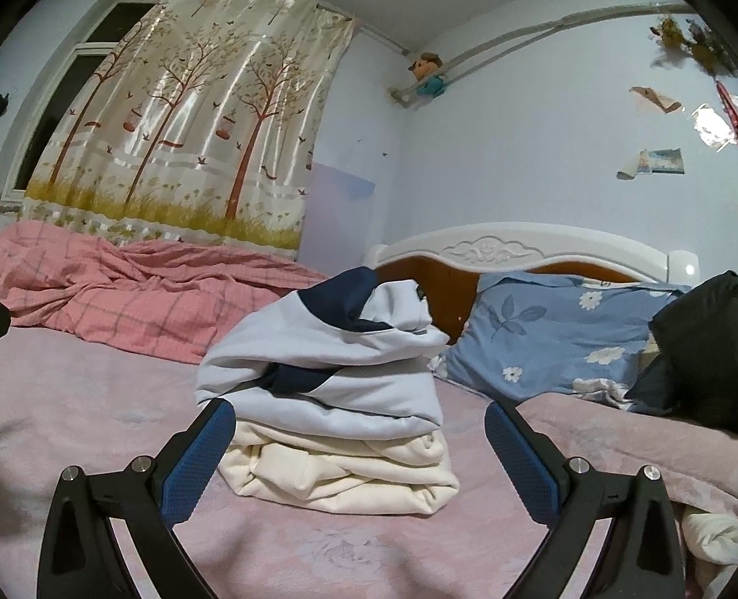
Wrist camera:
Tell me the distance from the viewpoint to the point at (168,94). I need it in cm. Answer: That's 92 centimetres.
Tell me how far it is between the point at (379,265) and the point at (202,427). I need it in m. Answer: 1.44 metres
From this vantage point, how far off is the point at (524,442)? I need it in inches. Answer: The camera is 3 inches from the point at (524,442).
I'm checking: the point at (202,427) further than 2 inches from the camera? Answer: Yes
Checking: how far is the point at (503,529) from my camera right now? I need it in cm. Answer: Its depth is about 20 centimetres.
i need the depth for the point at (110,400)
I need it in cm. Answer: About 27 centimetres.
